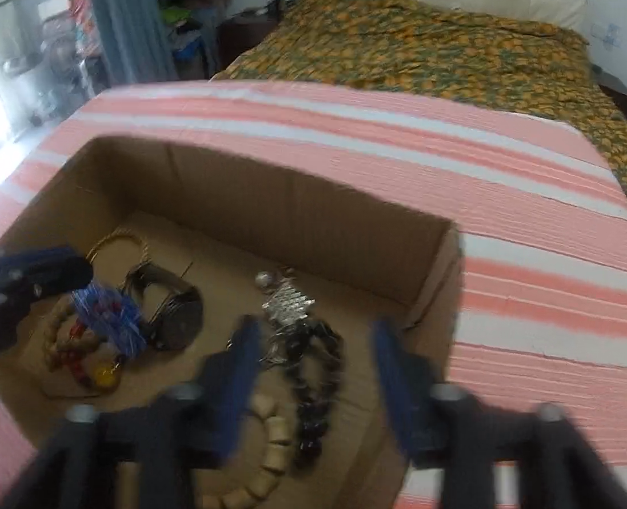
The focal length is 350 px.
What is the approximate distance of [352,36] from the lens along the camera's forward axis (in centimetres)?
146.9

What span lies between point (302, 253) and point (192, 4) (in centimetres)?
220.7

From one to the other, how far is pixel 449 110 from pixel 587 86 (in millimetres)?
1582

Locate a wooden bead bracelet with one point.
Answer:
(271, 456)

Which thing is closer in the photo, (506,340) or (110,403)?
(110,403)

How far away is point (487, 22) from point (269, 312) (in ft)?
6.50

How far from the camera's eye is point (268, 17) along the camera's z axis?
185.8cm

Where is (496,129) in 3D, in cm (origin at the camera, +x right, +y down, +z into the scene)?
(24.7, -16.4, 40.3)

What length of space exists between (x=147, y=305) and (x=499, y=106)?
127.9 cm

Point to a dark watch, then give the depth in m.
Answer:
(171, 303), 0.218 m

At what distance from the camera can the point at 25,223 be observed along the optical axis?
21.1cm

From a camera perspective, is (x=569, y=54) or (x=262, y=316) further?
(x=569, y=54)

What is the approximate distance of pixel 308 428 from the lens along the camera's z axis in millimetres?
191

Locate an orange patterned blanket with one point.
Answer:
(436, 48)

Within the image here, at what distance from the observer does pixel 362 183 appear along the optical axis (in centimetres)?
33.9

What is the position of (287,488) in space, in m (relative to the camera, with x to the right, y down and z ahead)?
(-0.016, 0.138, 0.174)

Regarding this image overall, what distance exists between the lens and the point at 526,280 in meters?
0.26

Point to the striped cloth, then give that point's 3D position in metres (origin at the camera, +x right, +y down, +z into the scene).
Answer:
(522,294), at (0.170, 0.035, 0.248)

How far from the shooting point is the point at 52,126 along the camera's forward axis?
2.07 m

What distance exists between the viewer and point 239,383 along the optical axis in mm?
91

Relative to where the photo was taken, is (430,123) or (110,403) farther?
(430,123)
